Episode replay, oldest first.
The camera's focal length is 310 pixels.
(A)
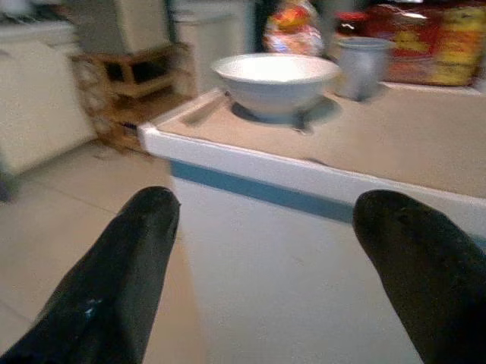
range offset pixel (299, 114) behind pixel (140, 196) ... 12 inches
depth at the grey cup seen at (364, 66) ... 17 inches
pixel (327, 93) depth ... 19 inches
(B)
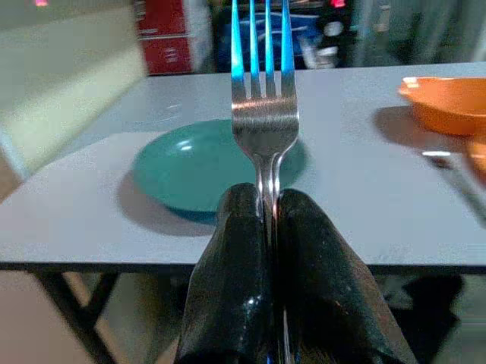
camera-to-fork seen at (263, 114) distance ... 4 inches
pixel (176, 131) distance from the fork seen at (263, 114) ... 13 inches
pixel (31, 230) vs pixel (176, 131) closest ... pixel (31, 230)
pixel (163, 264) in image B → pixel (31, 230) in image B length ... 7 inches
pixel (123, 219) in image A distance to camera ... 3 inches
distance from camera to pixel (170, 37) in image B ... 33 inches
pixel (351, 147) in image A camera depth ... 13 inches
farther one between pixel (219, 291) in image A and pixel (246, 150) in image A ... pixel (219, 291) in image A
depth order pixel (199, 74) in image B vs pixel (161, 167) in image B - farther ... pixel (199, 74) in image B
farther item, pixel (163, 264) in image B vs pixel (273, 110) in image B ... pixel (163, 264) in image B
